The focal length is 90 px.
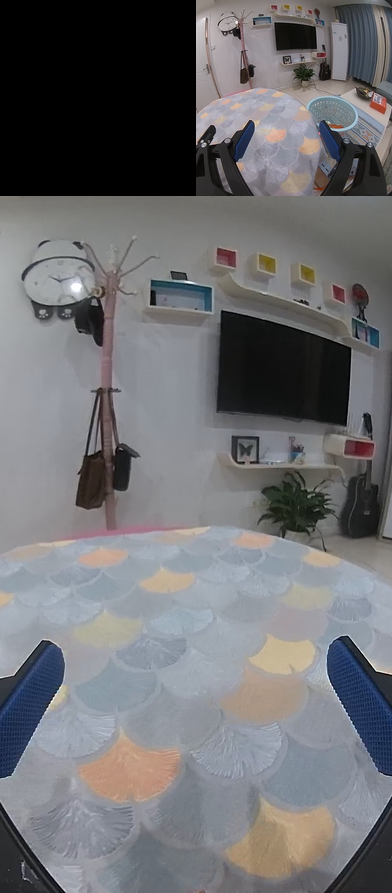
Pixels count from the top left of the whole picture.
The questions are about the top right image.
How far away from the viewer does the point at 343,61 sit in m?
2.169

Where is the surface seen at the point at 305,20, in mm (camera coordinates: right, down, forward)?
(320, -1840, 1616)

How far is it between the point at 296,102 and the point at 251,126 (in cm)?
25.4

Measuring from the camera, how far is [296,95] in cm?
188.3

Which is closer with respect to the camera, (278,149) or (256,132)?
(278,149)

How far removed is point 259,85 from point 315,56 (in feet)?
4.850

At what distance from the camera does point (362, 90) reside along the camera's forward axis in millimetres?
983

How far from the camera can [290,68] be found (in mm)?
2029

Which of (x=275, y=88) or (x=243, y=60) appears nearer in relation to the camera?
(x=243, y=60)

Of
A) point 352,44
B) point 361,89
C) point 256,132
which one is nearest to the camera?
point 256,132

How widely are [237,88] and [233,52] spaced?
724mm

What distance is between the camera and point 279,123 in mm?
260

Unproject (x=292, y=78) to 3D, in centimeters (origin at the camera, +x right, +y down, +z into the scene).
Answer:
(-3.1, -46.2, 215.7)

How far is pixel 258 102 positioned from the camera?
0.356 metres

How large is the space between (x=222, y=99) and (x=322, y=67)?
2504mm

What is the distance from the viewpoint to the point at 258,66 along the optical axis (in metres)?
1.647

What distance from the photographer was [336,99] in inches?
20.11
